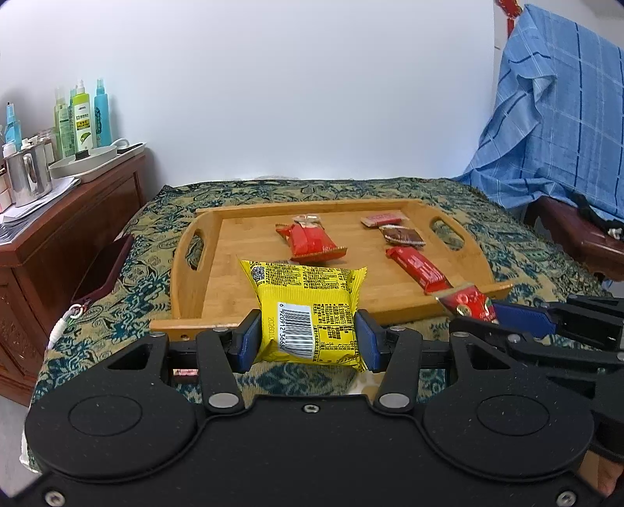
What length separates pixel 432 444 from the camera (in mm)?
44

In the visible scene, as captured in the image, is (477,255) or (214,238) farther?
(214,238)

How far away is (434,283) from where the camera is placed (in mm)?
290

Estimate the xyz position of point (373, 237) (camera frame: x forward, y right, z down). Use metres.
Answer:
(0.399, 0.087, -0.013)

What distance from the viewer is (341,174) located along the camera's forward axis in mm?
774

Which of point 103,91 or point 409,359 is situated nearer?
point 409,359

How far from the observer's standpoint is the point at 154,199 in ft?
2.023

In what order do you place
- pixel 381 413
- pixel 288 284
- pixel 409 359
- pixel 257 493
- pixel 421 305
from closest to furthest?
pixel 257 493
pixel 381 413
pixel 409 359
pixel 288 284
pixel 421 305

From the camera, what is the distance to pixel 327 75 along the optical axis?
641 millimetres

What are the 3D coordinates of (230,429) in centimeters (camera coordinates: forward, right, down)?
(5.1, -1.7, 3.9)

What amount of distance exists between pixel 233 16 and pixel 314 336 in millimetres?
743

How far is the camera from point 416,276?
308 mm

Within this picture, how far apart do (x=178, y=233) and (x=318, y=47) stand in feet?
1.817

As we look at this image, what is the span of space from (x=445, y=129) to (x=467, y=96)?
0.137 meters

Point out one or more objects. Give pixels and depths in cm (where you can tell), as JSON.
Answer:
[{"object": "yellow snack packet", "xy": [308, 308], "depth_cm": 14.9}, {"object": "brown packet", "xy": [402, 236], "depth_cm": 37.0}, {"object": "wooden cabinet", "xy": [70, 234], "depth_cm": 32.8}, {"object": "wooden tray", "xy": [234, 257]}, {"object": "long red bar", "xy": [417, 269], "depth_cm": 30.8}, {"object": "red wafer packet", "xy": [308, 242], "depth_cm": 32.3}]

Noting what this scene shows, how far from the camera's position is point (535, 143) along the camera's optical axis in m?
0.621

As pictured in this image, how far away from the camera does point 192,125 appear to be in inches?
25.70

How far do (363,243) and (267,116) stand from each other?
467 millimetres
